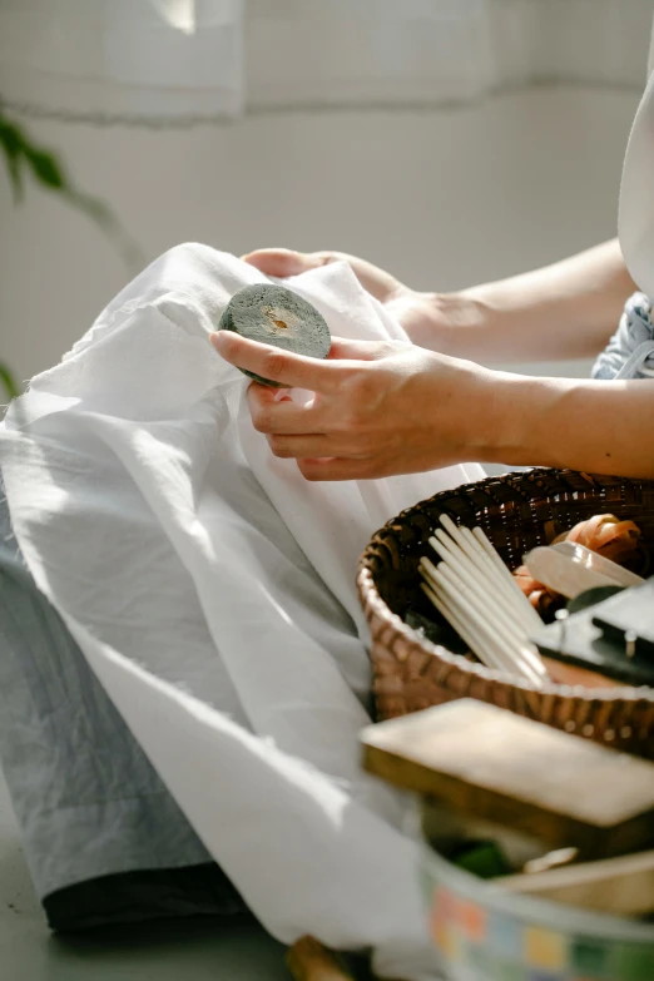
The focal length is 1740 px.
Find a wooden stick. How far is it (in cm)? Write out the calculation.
Position in the image: (477, 628)
Opposite edges: (421, 568), (539, 687)
Size in the image = √((539 − 421)² + (687 − 568)²) = 168 px
Real size ≈ 9.5 cm
Distance = focal length × real size ÷ size in the image = 1740 × 9.5 ÷ 168 = 98.4 cm
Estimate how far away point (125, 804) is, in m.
1.01
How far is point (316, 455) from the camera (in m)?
1.07
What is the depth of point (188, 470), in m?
1.04
